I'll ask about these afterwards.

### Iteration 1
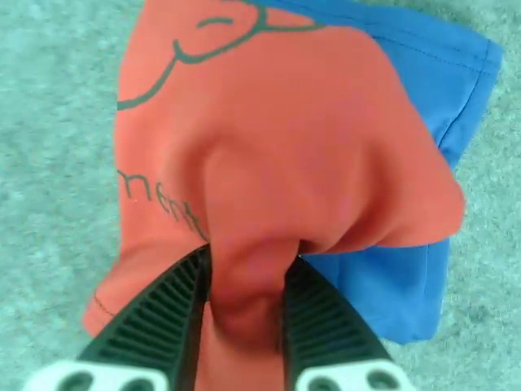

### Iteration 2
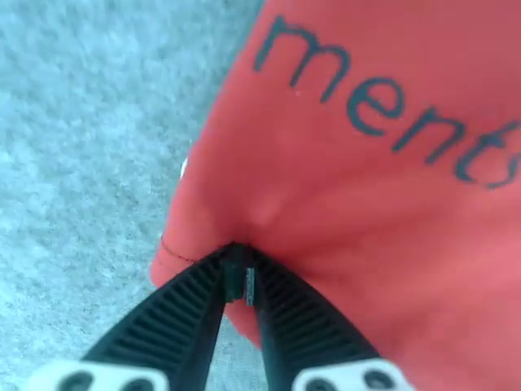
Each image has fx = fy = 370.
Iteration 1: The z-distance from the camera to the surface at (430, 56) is 19.4 centimeters.
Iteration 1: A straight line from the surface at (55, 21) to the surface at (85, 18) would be 1.8 centimeters long.
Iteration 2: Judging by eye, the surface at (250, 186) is 12.4 centimeters from the camera.
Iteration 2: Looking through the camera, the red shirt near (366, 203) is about 12.1 centimeters away.
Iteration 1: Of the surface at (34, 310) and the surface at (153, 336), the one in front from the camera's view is the surface at (153, 336).
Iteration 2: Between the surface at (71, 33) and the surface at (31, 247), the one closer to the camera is the surface at (71, 33).
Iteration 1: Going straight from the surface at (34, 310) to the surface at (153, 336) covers 19.8 centimeters.
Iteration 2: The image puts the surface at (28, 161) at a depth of 14.3 centimeters.
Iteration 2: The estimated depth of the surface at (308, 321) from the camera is 9.5 centimeters.
